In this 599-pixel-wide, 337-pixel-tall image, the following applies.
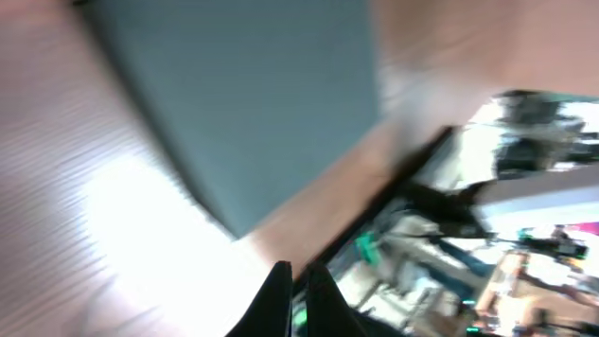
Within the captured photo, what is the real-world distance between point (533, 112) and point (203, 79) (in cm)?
224.5

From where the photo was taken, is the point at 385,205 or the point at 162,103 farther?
the point at 385,205

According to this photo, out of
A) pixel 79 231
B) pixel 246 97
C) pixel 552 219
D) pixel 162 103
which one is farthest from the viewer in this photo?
pixel 552 219

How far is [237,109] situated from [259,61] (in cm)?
3.7

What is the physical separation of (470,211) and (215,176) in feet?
1.337

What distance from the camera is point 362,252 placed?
1.778ft

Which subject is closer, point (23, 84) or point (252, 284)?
point (23, 84)

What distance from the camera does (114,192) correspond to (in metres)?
0.251

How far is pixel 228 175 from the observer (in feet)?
0.723

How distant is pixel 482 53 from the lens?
2.205 ft

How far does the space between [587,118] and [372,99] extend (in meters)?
2.103

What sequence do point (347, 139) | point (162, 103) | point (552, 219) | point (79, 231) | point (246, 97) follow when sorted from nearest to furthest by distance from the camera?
point (162, 103)
point (246, 97)
point (79, 231)
point (347, 139)
point (552, 219)

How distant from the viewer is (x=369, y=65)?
0.960 ft

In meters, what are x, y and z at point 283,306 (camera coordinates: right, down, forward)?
(-0.003, 0.030, 0.066)

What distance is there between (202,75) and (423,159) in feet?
1.705

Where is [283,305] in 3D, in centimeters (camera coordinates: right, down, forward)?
(-0.3, 2.9, 6.6)

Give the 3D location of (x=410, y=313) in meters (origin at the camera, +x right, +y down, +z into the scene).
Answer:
(0.674, 0.885, 1.853)

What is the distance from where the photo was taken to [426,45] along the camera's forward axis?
50.6cm

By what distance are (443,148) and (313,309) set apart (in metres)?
0.644

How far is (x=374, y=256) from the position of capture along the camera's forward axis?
0.571m

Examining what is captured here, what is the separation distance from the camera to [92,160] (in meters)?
0.233

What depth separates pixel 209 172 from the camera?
0.210 m
